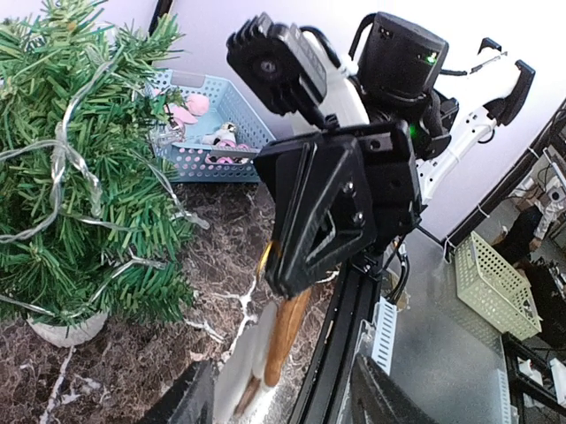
Query: Tell me whether the spot at (380, 200) is closer to the camera than the spot at (249, 305). Write 1 for yes and 0 for no.
Result: 1
Query: Tell me whether the spot at (133, 161) is closer to the camera than the spot at (268, 105). Write 1 for yes and 0 for no.
Result: 1
Query: Tell me whether the spot at (397, 374) is closer to the camera than the spot at (122, 384). Write 1 for yes and 0 for no.
Result: 0
